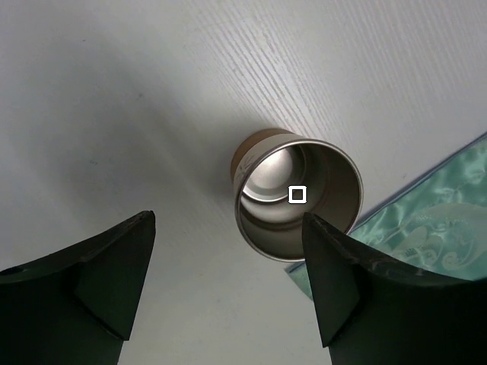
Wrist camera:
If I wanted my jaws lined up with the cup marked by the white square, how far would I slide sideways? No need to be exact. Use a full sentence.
The TCP must translate sideways to align with the cup marked by the white square, by 5 centimetres to the right.
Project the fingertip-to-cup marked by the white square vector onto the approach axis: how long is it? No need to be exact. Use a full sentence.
For the fingertips to be even with the cup marked by the white square, the arm must advance 7 centimetres.
